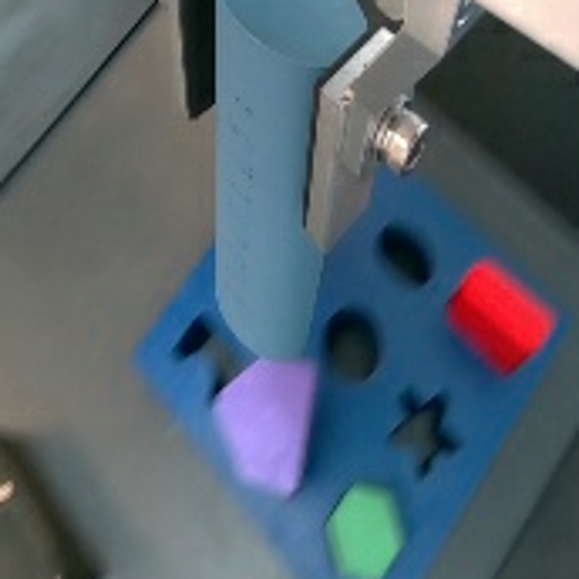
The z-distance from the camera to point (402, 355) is 0.39 m.
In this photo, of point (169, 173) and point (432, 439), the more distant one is point (169, 173).
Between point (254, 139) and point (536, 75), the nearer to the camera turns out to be point (254, 139).
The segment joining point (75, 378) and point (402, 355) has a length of 0.28 m.
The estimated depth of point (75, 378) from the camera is 0.45 m.
